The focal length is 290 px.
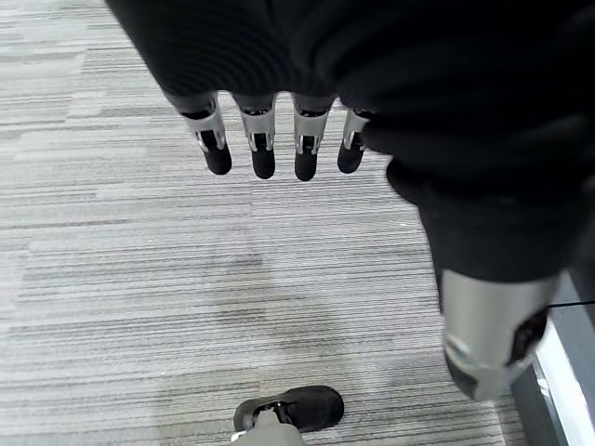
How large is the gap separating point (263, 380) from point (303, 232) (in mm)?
313

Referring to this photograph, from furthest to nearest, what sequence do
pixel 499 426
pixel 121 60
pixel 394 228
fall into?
pixel 121 60, pixel 394 228, pixel 499 426

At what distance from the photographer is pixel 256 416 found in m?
0.456

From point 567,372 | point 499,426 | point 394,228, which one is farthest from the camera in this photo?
point 394,228

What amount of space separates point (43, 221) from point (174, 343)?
1.314ft

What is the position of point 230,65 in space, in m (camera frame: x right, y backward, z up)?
(-0.018, -0.070, 0.041)

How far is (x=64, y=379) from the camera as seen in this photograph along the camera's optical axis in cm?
50.1

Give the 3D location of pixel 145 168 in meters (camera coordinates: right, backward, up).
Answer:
(-0.383, -0.705, 0.168)

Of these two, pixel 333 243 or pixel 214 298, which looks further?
pixel 333 243

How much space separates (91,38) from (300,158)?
1131 mm

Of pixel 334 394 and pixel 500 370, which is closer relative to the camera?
pixel 500 370

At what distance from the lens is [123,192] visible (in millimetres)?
671

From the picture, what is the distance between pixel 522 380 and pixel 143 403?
2.109ft

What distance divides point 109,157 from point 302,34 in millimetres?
822

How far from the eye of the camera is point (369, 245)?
66.6 cm

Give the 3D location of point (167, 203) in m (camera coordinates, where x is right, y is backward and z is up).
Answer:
(-0.313, -0.668, 0.079)

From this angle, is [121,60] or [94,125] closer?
[94,125]

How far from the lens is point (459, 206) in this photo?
5.3cm

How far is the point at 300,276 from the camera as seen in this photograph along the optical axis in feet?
2.031

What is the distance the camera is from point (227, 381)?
20.59 inches

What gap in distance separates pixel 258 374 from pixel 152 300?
0.253m

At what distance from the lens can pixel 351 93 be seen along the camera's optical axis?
6.3cm

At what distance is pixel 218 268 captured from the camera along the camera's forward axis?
0.611m
